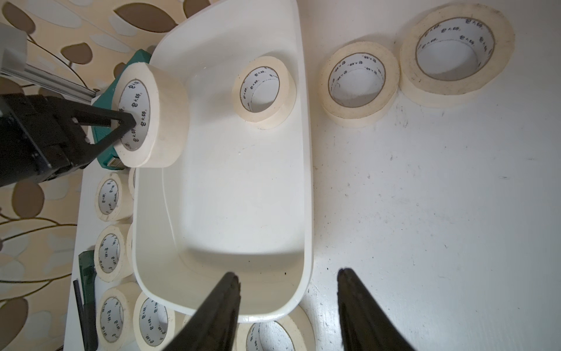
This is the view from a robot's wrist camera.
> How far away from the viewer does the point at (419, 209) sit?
10.5 in
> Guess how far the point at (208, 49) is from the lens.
15.6 in
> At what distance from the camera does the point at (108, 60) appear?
22.2 in
